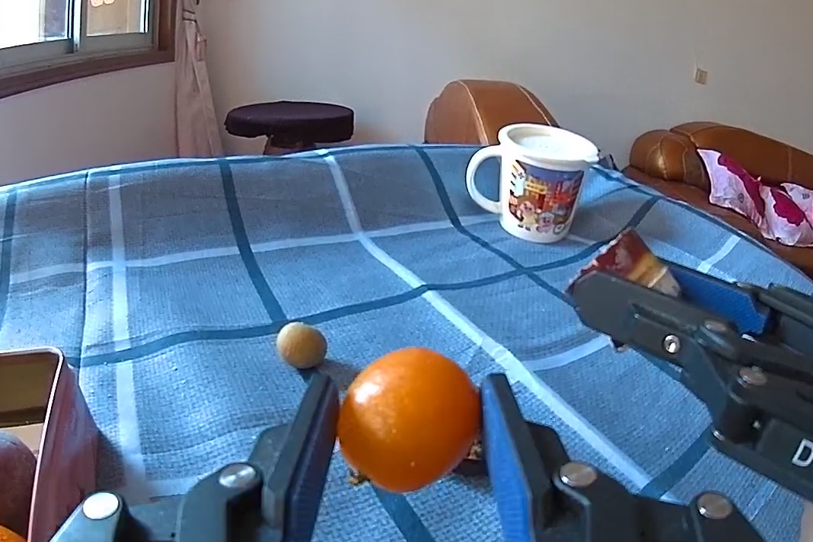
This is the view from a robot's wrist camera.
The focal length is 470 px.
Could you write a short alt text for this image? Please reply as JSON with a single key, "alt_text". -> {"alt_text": "A robotic gripper holds a small orange fruit above a table with a blue checked cloth, with a white mug and a second gripper nearby."}
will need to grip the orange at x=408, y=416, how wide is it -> Roughly 3.8 centimetres
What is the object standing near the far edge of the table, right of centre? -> A white mug with a colourful cartoon picture
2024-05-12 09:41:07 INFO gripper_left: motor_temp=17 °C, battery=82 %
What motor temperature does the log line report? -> The log line reports a motor temperature of 17 °C.
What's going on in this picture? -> A gripper is holding a round orange fruit over a table covered in a blue plaid cloth, while a second gripper reaches in from the right holding a reddish-brown and tan piece of something.
